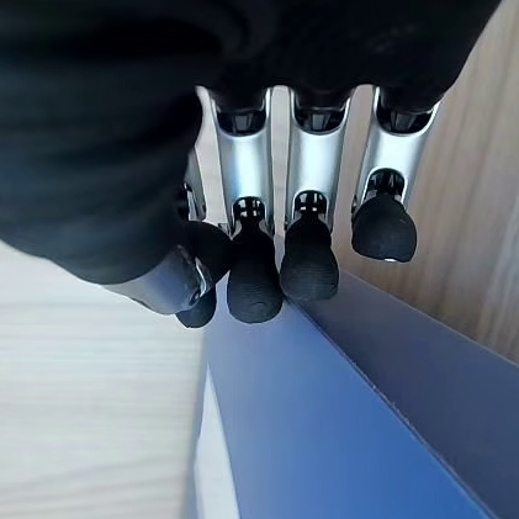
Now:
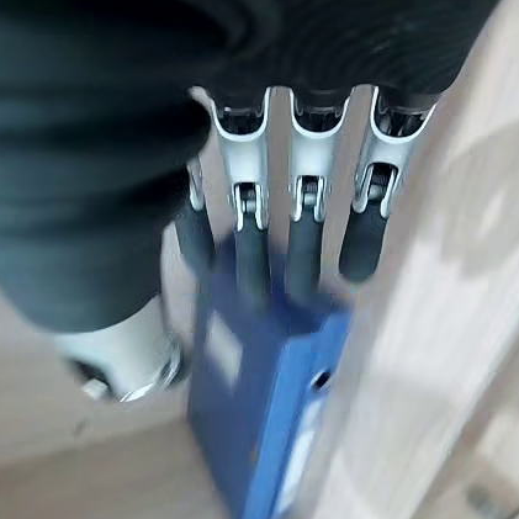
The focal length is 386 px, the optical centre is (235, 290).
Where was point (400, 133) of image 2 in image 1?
on the gripper
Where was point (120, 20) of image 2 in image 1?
on the gripper
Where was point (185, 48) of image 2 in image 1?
on the gripper
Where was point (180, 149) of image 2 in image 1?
on the gripper
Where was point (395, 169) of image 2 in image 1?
on the gripper
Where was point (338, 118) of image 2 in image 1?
on the gripper
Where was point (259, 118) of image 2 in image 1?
on the gripper
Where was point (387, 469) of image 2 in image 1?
out of view
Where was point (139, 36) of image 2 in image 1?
on the gripper
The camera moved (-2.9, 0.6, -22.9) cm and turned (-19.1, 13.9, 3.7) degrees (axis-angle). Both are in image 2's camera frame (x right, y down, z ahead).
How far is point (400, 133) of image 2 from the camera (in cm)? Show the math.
In image 1: it moves with the camera, so can't triangulate
Estimated depth ≈ 10.7 cm
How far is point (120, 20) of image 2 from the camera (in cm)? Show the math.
In image 1: it moves with the camera, so can't triangulate
Estimated depth ≈ 4.0 cm
